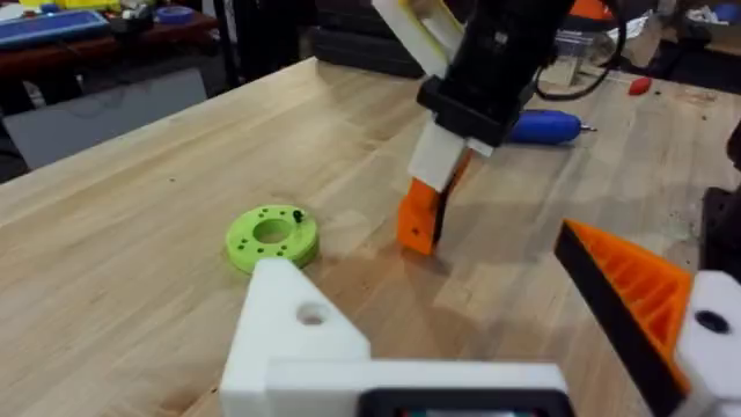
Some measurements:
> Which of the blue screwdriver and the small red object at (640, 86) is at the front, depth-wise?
the blue screwdriver
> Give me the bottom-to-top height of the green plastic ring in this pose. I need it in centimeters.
approx. 2.2cm
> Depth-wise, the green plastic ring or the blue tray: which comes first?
the green plastic ring
